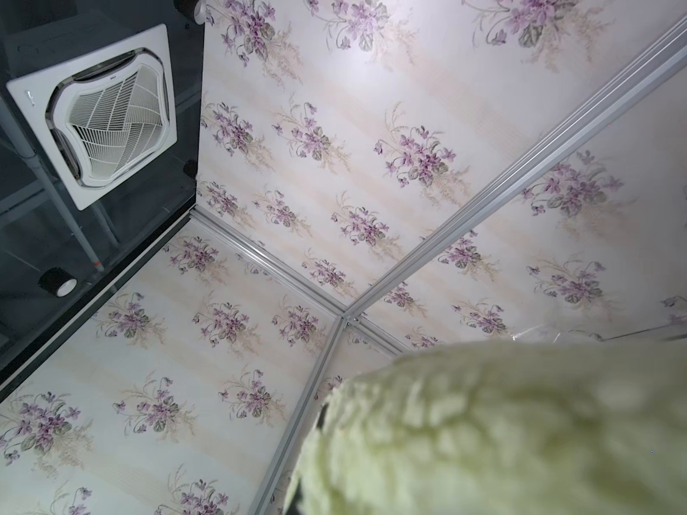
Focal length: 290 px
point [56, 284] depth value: 2.058 metres
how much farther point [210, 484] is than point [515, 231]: 0.109 metres
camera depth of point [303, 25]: 0.452 metres
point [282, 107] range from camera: 0.561 metres
